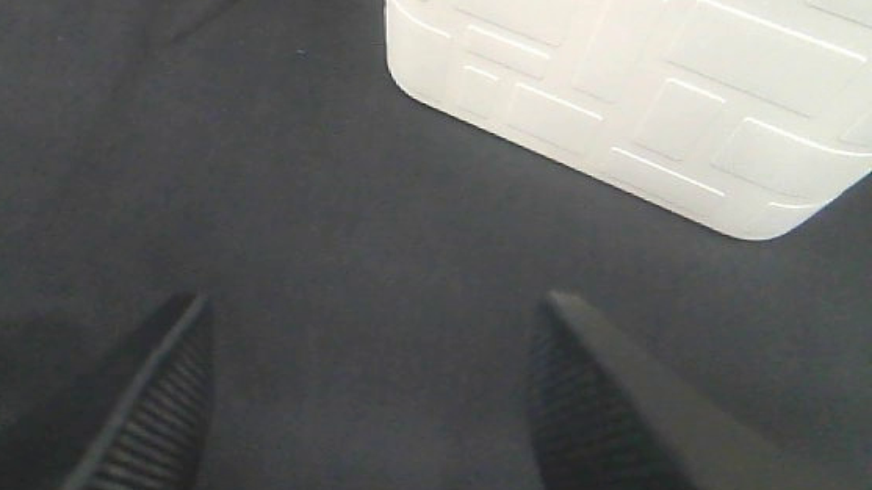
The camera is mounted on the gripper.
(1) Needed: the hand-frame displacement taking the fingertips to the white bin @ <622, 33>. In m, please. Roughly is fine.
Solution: right 0.09, up 0.01 and forward 0.18
